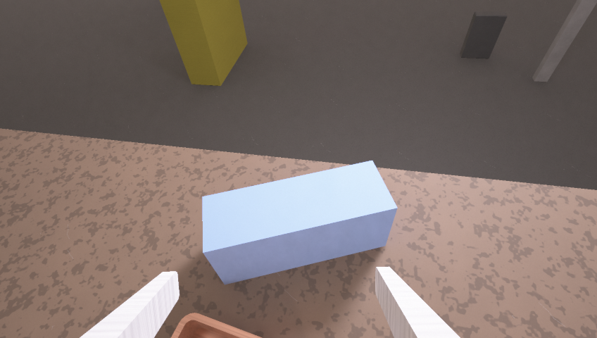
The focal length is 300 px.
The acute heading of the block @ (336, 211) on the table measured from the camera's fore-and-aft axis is 82 degrees.
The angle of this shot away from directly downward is 41 degrees.
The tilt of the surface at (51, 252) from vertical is 90 degrees.
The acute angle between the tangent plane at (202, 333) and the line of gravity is 90 degrees.
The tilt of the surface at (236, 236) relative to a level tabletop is 0 degrees.
